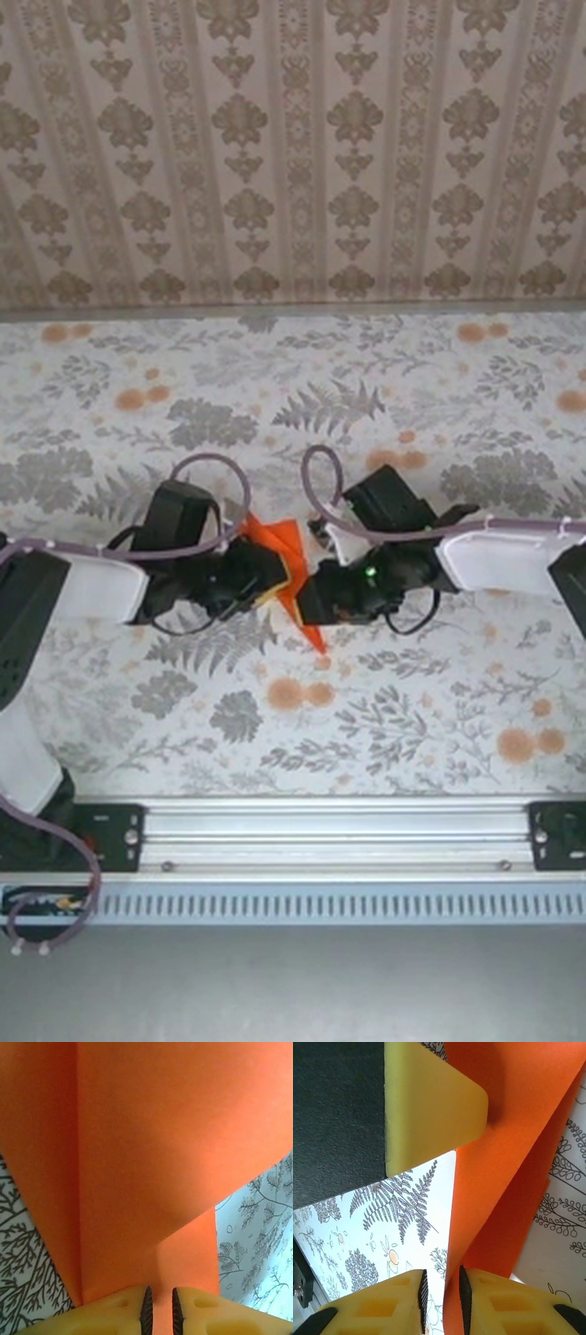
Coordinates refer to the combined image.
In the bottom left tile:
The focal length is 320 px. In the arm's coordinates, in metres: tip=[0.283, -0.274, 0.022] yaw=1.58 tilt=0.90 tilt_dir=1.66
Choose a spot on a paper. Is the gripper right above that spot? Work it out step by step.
Paper: at (177, 1110)
Going straight down, the gripper lands at: (161, 1300)
Gap right in the image: about -0.005 m (measured in the arm's xy plane; from this camera angle, the point appears right of the landing spot)
Gap up in the image: about 0.056 m
Image right, in the arm's axes = (cos(yaw), sin(yaw)) = (cos(1.58), sin(1.58)) = (-0.009, 1.000)
Image up, in the arm's axes = (-sin(yaw), cos(yaw)) = (-1.000, -0.009)
Move = gap right * image right + gap up * image up = -0.005 * (-0.009, 1.000) + 0.056 * (-1.000, -0.009) = (-0.056, -0.006) m
Goal = tip + move = (0.283, -0.274) + (-0.056, -0.006) = (0.227, -0.280) m
Length of the move = sqrt((-0.056)^2 + (-0.006)^2) = 0.056 m
Lined up (within 0.02 m)? 0.056 >= 0.02, so no
